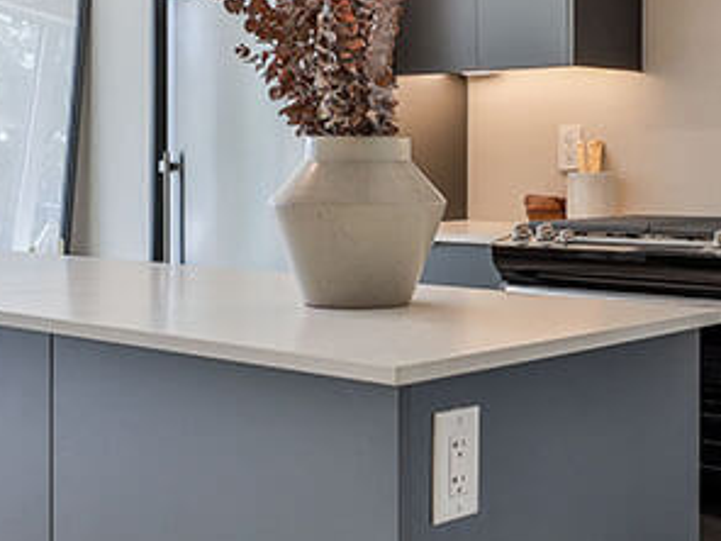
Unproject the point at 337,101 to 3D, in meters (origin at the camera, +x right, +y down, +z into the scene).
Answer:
(-0.03, -0.26, 2.00)

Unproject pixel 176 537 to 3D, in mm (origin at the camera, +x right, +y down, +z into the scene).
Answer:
(-241, 352, 1785)

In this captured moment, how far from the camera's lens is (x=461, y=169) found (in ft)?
14.5

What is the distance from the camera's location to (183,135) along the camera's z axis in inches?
179

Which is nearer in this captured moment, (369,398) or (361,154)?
(369,398)

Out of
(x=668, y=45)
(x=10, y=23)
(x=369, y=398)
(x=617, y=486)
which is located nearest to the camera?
(x=369, y=398)

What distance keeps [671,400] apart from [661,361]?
70mm

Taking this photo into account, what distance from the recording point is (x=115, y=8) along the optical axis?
5.67m

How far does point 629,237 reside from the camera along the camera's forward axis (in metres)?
3.29

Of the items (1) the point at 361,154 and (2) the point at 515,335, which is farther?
(1) the point at 361,154

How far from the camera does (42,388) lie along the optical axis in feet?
6.55

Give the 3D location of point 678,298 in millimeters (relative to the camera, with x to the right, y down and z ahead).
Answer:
(797, 70, 3210)

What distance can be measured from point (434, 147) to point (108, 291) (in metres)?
2.21

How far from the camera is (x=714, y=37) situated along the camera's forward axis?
375cm

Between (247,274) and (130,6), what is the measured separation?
10.8ft

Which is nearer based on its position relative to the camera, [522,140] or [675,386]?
[675,386]

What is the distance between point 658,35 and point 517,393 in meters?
2.50

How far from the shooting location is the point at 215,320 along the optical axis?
5.99 feet

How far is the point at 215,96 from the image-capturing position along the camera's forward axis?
4403 mm

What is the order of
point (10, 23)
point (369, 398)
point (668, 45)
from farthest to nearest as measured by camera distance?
point (10, 23)
point (668, 45)
point (369, 398)

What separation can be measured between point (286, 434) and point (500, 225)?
259 cm

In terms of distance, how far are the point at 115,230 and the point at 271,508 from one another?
4230 millimetres

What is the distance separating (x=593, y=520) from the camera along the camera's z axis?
5.86 ft
